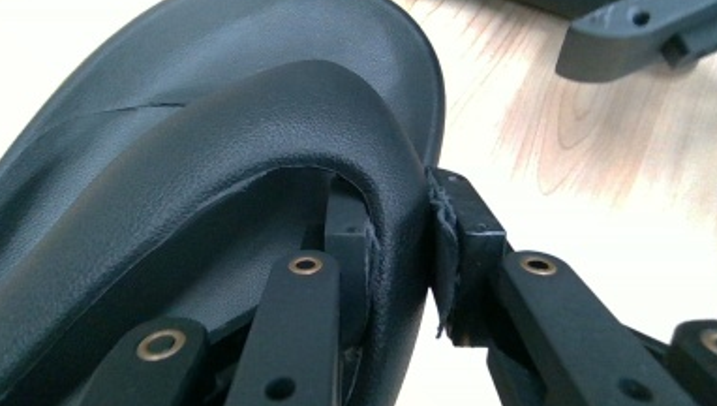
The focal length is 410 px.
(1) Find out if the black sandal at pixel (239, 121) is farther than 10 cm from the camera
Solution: no
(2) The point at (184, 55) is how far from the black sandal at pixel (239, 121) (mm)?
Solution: ~46 mm
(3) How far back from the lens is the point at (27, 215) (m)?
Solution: ~0.088 m
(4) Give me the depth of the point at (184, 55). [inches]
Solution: ~4.1 in
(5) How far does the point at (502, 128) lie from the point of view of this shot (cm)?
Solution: ~18.9 cm
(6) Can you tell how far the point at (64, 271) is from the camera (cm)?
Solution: ~6.5 cm
